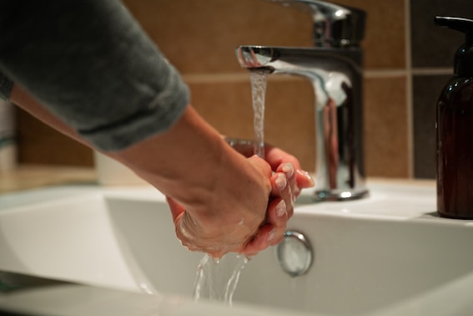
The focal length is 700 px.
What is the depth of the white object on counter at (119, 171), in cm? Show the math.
Edges: (94, 157), (147, 184)
Physical span ≈ 7.6 cm
Span in pixels = sqrt((147 - 94)^2 + (184 - 157)^2) = 59 px
Distance from the camera = focal length * physical span / span in pixels = 700 * 7.6 / 59 = 90.2 cm
